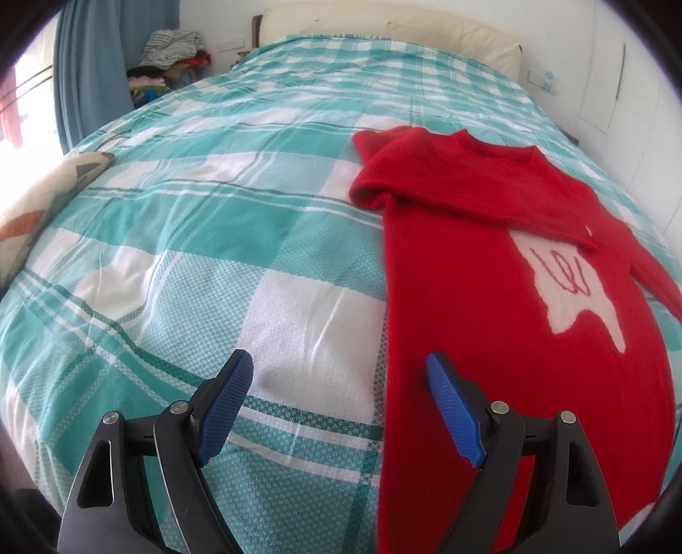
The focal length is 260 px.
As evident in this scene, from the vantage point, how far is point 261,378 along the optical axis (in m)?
0.119

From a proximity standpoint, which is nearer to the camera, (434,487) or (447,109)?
(434,487)

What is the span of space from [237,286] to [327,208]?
0.099 m

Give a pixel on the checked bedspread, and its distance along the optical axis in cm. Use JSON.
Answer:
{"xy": [212, 255], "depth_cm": 17.1}

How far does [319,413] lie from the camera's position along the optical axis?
10.9 cm

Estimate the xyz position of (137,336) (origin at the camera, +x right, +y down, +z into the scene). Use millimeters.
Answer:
(-122, 33, 123)

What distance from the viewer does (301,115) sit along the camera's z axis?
35.9 centimetres

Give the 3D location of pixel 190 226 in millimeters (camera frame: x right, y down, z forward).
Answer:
(-124, -48, 194)

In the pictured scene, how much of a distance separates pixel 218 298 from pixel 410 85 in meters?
1.040

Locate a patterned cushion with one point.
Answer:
[46,196]

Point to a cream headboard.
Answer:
(392, 25)

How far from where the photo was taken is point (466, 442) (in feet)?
0.217

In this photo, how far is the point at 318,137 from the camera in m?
0.302

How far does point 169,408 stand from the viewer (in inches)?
2.61

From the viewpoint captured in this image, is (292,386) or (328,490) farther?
(292,386)

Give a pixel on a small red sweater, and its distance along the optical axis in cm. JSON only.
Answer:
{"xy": [489, 272], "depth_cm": 16.4}

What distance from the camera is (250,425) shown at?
103 millimetres

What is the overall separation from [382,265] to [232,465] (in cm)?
14.4

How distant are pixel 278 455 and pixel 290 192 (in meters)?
0.202

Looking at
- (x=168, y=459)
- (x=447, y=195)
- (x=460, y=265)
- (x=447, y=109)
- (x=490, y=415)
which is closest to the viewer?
(x=168, y=459)

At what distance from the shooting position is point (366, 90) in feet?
1.909
